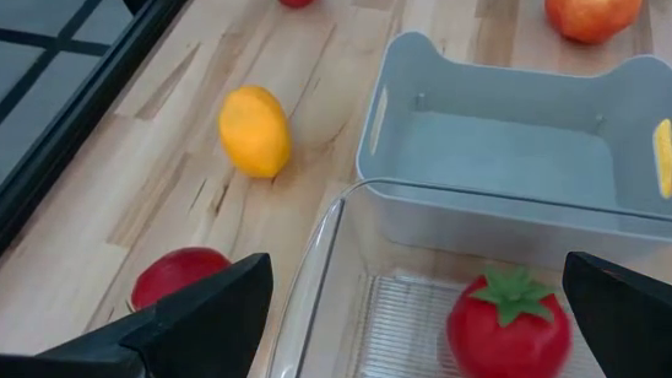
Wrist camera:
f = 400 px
* **the red toy tomato located at (507, 324) distance along gripper axis:** 7.3 centimeters
* **the red-orange round fruit located at (591, 5) left/right of gripper:** Right
* **tool tip to the red-orange round fruit located at (591, 5) along axis:** 28.7 centimeters
* **planar fingertip move to the red toy tomato located at (507, 324):** Right 5.4 centimeters, then down 7.1 centimeters
